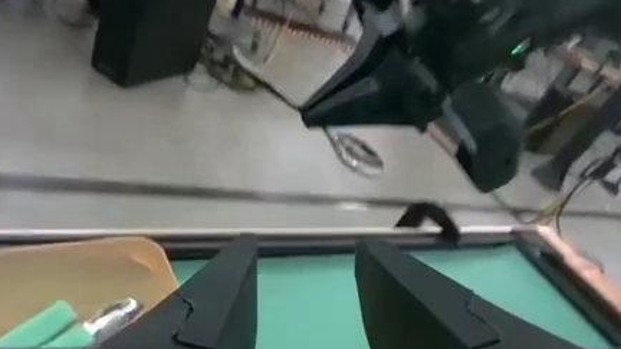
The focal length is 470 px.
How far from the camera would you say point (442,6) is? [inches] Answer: Roughly 11.0 inches.
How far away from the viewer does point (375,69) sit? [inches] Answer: Roughly 11.9 inches.
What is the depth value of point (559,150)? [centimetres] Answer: Roughly 374.5 centimetres.
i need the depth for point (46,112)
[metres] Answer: Roughly 1.860 metres.
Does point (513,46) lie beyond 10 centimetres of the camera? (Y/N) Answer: Y.
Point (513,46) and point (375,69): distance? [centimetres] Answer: Roughly 8.0 centimetres.
